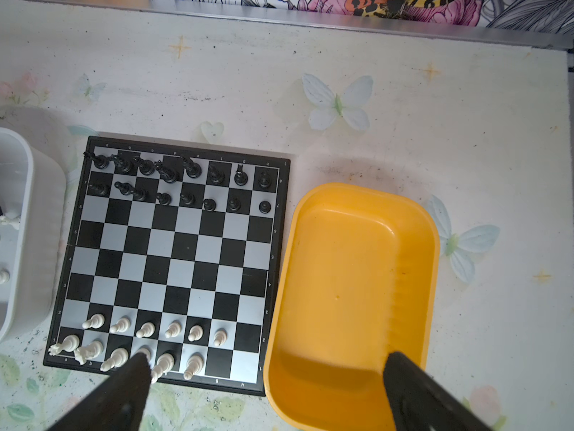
[request] Taking depth into account, what's the distance between the spot at (504, 101) and the spot at (151, 46)?
[reply] 53.2 cm
[request] Taking depth into account, what's the distance between the spot at (398, 227) and the spot at (238, 63)?
[reply] 32.1 cm
[request] Taking depth into account, what's the distance between the spot at (460, 44) and the spot at (158, 71)?
[reply] 45.8 cm
[request] How far does the camera sit from the spot at (519, 370)?
[reply] 33.1 cm
[request] the spot at (158, 71) further than 70 cm from cam
[reply] No
[request] What distance separates the spot at (238, 63) from the camera?
[reply] 37.1 cm
